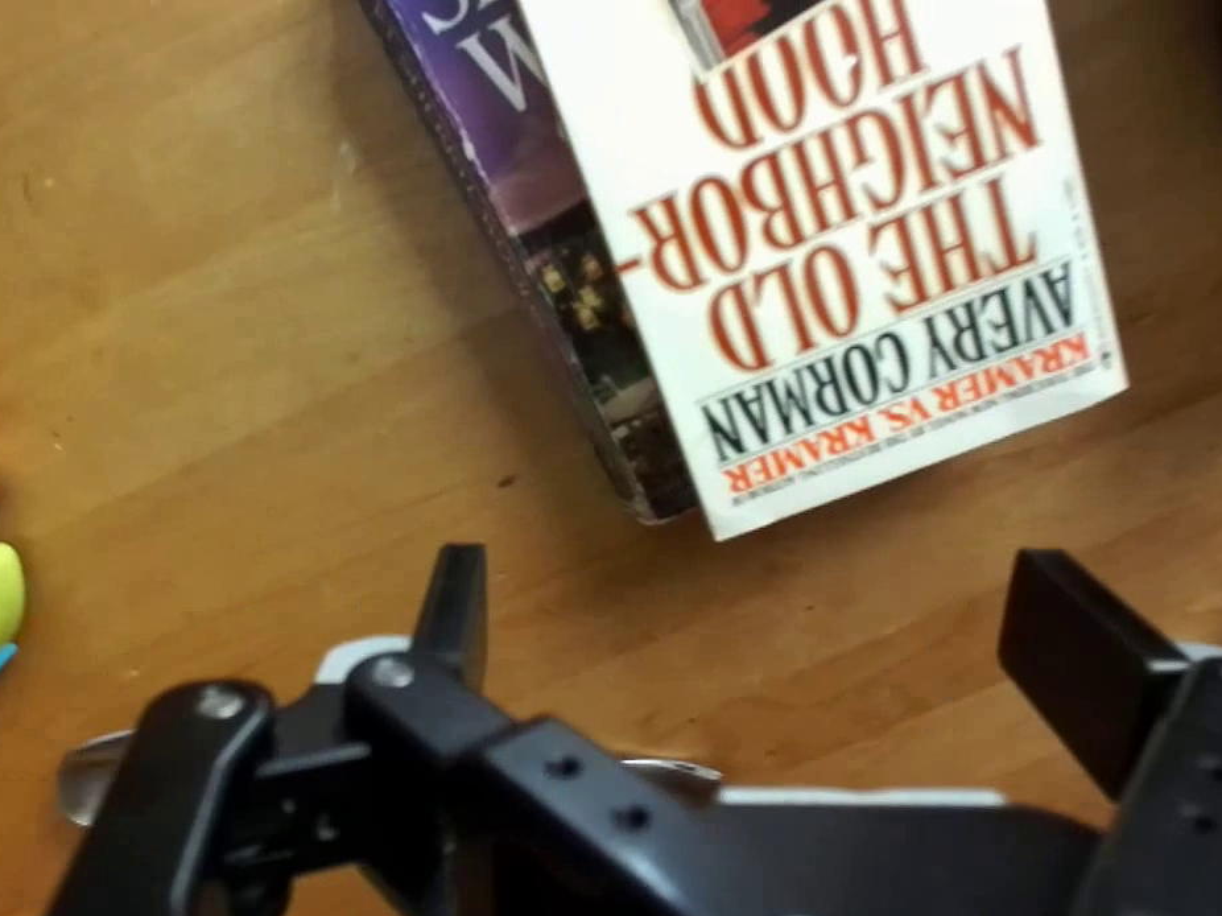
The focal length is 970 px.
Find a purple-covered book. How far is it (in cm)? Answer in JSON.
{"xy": [461, 50], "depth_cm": 22.2}
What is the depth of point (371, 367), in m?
0.28
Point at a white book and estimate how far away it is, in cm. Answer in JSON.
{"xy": [830, 156], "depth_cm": 21.5}
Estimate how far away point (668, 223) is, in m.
0.22
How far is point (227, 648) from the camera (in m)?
0.30
